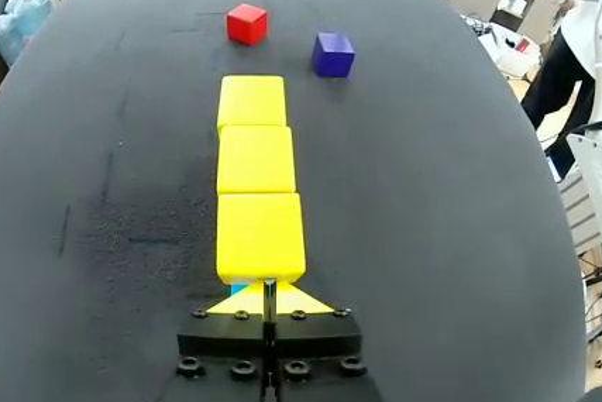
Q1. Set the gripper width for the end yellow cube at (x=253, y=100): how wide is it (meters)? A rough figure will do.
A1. 0.03m

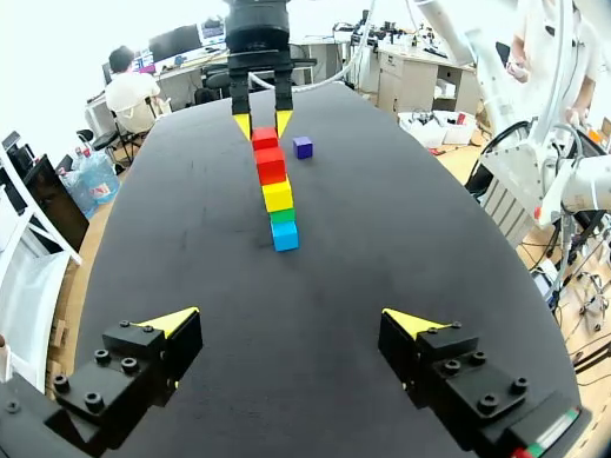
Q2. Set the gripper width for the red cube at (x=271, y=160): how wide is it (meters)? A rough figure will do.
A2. 0.03m

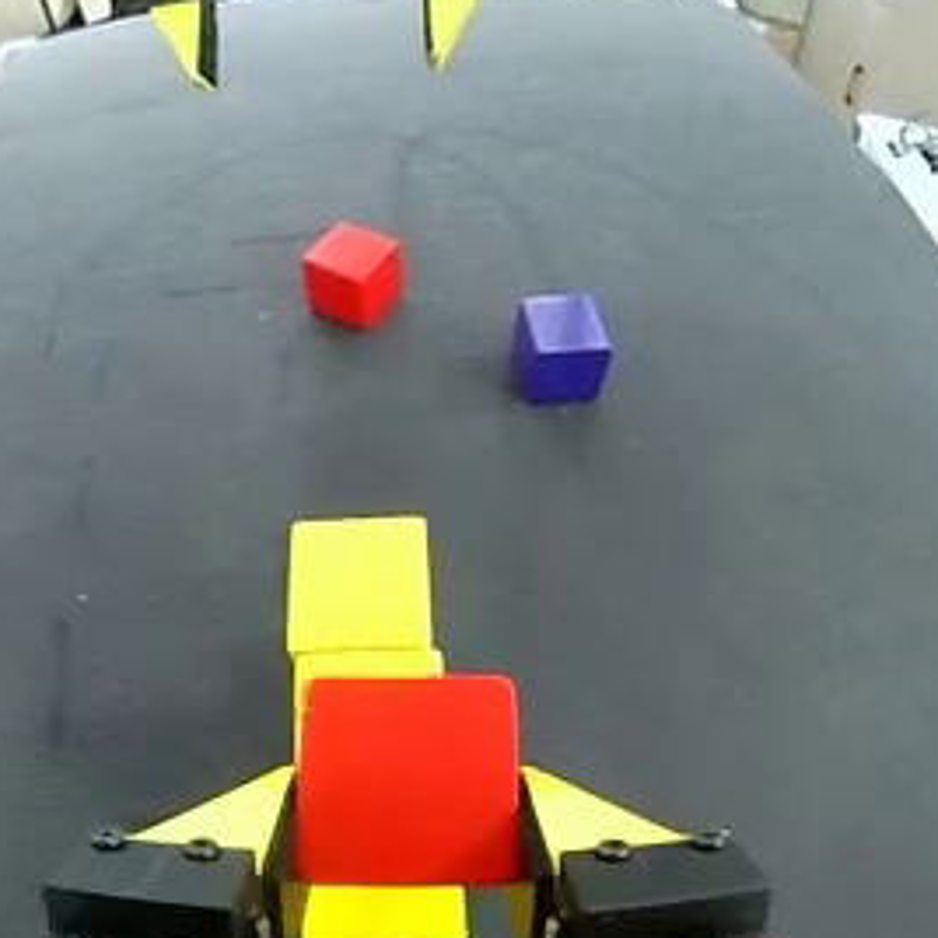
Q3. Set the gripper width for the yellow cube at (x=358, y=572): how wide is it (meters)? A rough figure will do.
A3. 0.03m

